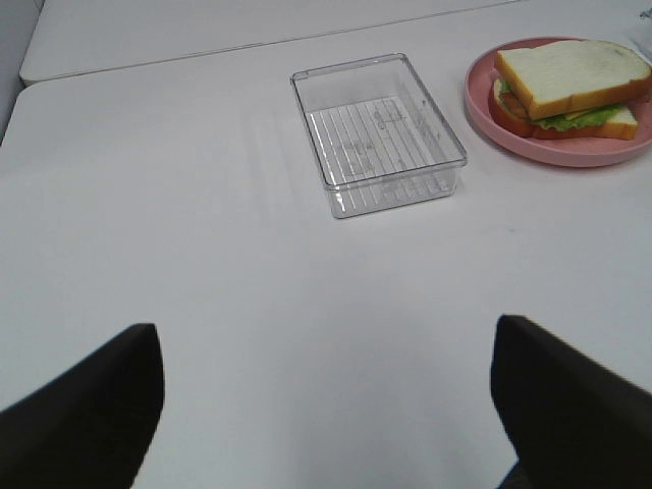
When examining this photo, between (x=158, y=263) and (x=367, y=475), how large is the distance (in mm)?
253

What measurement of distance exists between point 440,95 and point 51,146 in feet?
1.489

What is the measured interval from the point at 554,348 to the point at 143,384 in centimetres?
8.4

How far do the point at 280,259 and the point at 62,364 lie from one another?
0.190 meters

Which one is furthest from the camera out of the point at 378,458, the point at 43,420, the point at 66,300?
the point at 66,300

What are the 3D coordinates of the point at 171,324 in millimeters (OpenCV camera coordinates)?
(-125, 84, 413)

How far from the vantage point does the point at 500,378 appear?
0.116m

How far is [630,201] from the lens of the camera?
472 mm

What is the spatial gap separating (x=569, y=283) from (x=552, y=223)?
65 mm

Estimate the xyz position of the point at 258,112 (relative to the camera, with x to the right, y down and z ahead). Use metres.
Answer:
(-0.078, -0.130, 0.597)

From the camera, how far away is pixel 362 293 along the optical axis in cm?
42.2

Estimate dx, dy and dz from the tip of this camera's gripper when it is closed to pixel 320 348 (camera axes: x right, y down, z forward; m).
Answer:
(-0.003, 0.066, 0.269)

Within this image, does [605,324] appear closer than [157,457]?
No

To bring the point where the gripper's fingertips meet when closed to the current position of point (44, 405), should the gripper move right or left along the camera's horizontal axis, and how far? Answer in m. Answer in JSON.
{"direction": "left", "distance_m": 0.045}

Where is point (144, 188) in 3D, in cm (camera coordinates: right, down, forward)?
(-18.6, -3.4, 52.2)

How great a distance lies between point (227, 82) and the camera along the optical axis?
643 mm

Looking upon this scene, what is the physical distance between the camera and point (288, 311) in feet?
1.361

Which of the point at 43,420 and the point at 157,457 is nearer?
the point at 43,420

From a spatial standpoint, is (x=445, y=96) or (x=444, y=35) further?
(x=444, y=35)

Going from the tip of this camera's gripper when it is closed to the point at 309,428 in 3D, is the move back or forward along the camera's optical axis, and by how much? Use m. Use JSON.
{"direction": "forward", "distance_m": 0.230}

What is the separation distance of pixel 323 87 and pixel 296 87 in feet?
0.103

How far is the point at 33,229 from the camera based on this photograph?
0.493 meters

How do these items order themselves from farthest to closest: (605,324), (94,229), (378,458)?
(94,229) > (605,324) > (378,458)

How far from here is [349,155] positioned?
0.537 m

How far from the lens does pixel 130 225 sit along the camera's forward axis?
48.9 centimetres

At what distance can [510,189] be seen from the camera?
490mm

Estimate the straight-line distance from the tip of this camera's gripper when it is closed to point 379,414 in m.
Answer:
0.259
